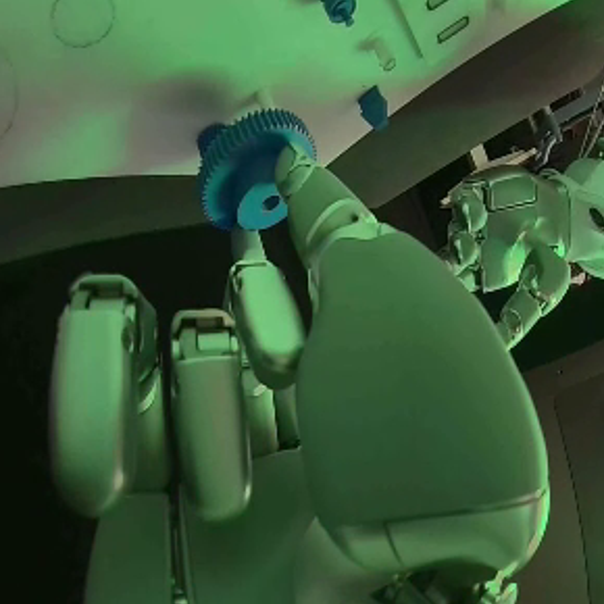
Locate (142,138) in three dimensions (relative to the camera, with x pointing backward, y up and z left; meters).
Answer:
(-0.131, 0.071, 0.090)

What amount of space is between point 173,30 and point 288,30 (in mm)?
55

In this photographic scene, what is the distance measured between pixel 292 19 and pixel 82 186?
149 mm

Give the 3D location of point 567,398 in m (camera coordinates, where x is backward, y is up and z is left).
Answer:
(-1.638, -0.690, -2.190)

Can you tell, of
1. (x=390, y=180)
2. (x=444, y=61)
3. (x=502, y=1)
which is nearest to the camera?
(x=502, y=1)

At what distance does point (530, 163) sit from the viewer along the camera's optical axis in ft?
3.520

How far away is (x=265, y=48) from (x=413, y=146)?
32.1 cm

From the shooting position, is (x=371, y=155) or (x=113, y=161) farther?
(x=371, y=155)

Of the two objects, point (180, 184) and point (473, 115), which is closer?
point (180, 184)

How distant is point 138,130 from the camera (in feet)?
0.407

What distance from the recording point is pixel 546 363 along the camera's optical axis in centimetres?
207.9

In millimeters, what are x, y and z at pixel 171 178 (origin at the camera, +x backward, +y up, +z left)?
(-191, 74, 99)

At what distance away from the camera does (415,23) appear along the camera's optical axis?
4.71 inches

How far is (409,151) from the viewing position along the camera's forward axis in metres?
0.375

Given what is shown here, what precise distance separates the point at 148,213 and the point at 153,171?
0.063 metres

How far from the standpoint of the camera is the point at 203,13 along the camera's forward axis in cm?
8.4

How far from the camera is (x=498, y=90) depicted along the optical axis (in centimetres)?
26.2

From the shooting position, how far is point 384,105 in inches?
7.28

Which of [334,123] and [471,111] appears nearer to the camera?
[334,123]

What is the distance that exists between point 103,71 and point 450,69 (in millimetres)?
256

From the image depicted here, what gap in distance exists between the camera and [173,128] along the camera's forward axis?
13.8 cm

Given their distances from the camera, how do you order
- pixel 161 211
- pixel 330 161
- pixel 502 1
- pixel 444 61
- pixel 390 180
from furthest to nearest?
pixel 390 180 > pixel 330 161 > pixel 161 211 > pixel 444 61 > pixel 502 1

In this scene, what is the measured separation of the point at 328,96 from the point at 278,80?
50mm
